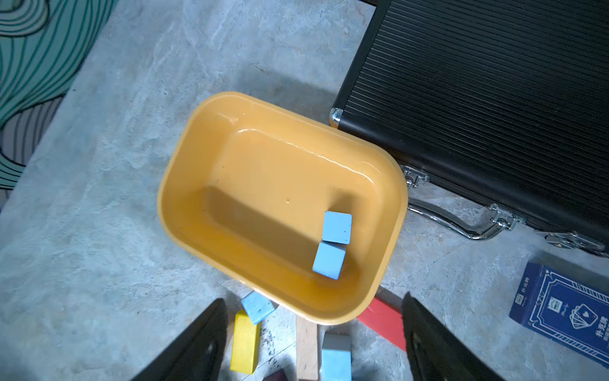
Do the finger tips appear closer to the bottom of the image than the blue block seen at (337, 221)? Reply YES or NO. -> YES
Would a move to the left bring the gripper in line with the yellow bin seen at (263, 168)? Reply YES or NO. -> YES
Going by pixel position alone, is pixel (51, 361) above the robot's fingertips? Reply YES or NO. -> NO
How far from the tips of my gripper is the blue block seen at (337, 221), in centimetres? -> 13.9 centimetres
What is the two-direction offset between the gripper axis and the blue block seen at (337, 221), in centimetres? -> Right 2.8 centimetres; down 4.4 centimetres
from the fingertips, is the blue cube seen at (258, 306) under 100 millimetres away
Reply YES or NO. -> NO
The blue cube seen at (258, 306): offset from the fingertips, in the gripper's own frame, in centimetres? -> Left 5.8 centimetres; down 12.8 centimetres; forward 9.5 centimetres
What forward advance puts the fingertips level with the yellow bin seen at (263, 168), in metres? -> 0.200 metres
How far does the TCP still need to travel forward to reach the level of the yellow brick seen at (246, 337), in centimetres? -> 8.9 centimetres
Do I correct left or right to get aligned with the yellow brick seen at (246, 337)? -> Left
